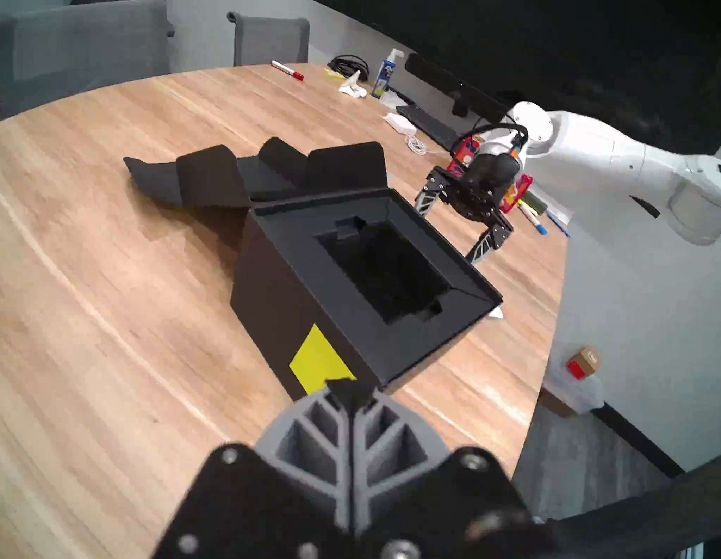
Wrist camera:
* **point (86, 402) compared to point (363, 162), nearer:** point (86, 402)
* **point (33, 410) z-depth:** 0.258 meters
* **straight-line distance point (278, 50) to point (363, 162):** 1.020 meters
